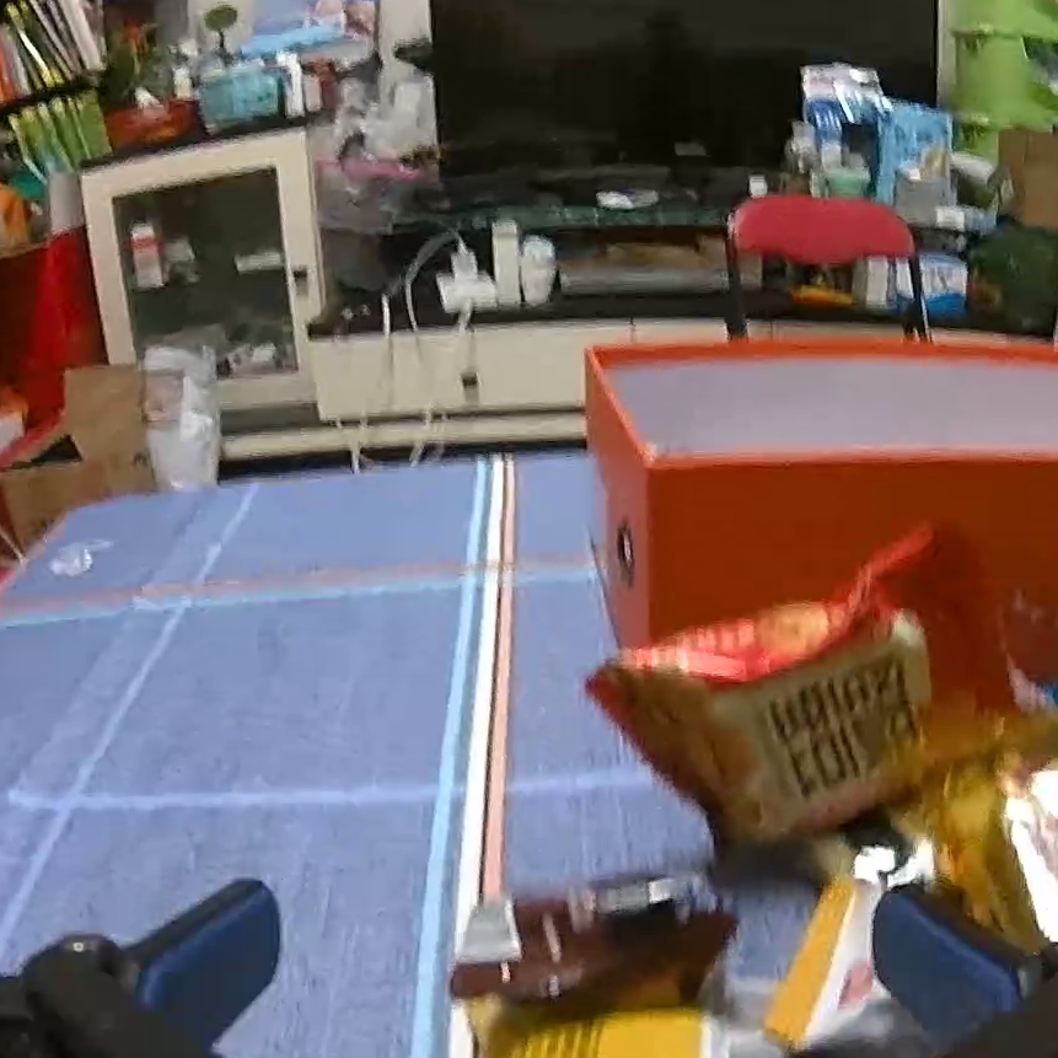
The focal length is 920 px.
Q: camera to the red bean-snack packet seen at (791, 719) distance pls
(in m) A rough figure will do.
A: 0.24 m.
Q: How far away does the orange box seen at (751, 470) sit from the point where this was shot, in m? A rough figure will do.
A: 0.28 m.
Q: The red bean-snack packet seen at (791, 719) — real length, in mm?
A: 103 mm.
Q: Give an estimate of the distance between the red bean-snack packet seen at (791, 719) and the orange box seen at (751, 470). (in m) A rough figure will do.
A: 0.09 m.
